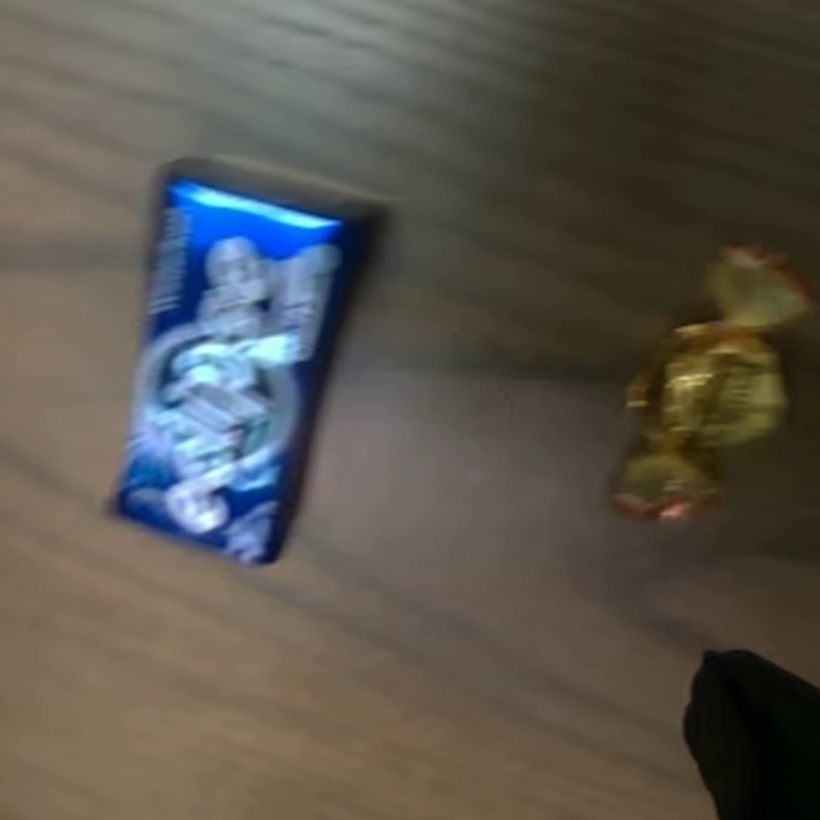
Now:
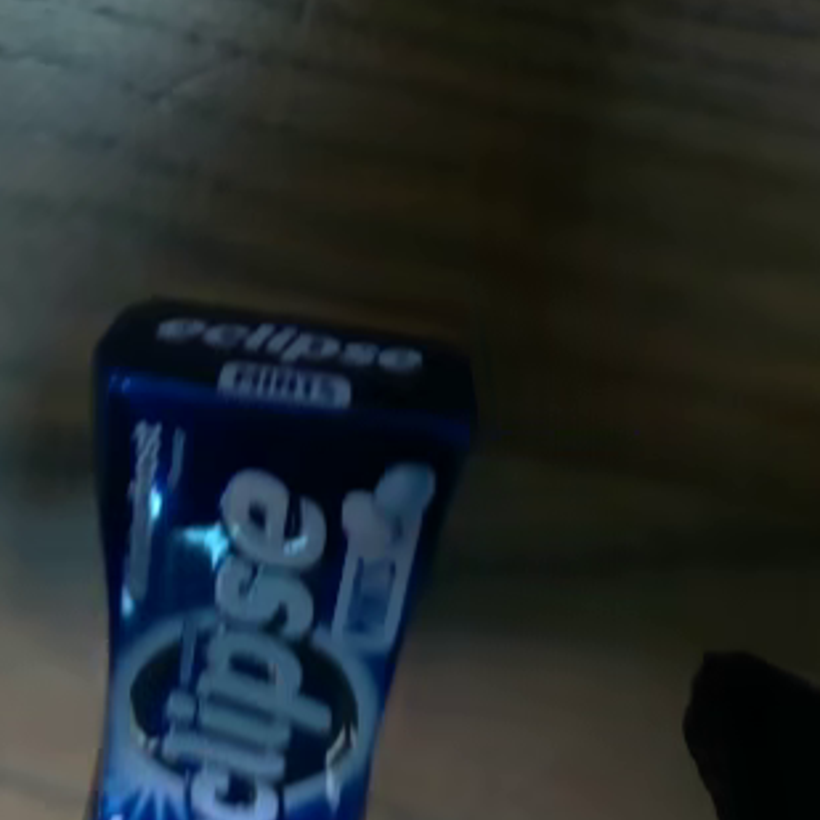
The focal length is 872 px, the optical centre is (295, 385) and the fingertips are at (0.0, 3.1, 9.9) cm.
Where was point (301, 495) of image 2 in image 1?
[256, 256]
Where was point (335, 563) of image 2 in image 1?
[276, 301]
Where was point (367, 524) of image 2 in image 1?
[298, 277]
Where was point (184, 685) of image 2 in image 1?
[176, 376]
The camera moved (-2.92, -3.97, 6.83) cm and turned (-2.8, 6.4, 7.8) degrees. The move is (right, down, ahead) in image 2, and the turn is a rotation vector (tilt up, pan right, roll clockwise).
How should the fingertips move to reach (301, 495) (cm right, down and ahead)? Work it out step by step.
Same point in image 1: (256, 256)
Lens distortion: small
Corrected for the turn = (256, 256) rotated by (2.8, -6.4, -7.8) degrees = (136, 224)
Shift in y = 224 − 495 = -271 px
Pixels from centre = 224 − 385 = -161 px
Depth = (focal length × move down − pixels from centre × move ahead) / shift = (872 × (-3.97) − (-161) × 6.83) / (-271) = (-3461.84 − (-1099.63)) / (-271) = -2362.21 / (-271) = 8.7 cm
Right of the camera = (x − centre x) × depth / focal length = (301 − 295) × 8.7 / 872 = 0.1 cm
Down from the camera = (y − centre y) × depth / focal length = (495 − 385) × 8.7 / 872 = 1.1 cm
Offset = (right, down, depth) − fingertips = (0.1, 1.1, 8.7) − (0.0, 3.1, 9.9) = (0.1, -2.0, -1.2) cm
Between the fingers? no
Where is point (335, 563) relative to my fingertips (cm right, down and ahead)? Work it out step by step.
Same point in image 1: (276, 301)
Lens distortion: small
Corrected for the turn = (276, 301) rotated by (2.8, -6.4, -7.8) degrees = (163, 267)
Shift in y = 267 − 563 = -296 px
Pixels from centre = 267 − 385 = -118 px
Depth = (focal length × move down − pixels from centre × move ahead) / shift = (872 × (-3.97) − (-118) × 6.83) / (-296) = (-3461.84 − (-805.94)) / (-296) = -2655.9 / (-296) = 9.0 cm
Right of the camera = (x − centre x) × depth / focal length = (335 − 295) × 9.0 / 872 = 0.4 cm
Down from the camera = (y − centre y) × depth / focal length = (563 − 385) × 9.0 / 872 = 1.8 cm
Offset = (right, down, depth) − fingertips = (0.4, 1.8, 9.0) − (0.0, 3.1, 9.9) = (0.4, -1.3, -0.9) cm
Between the fingers? maybe
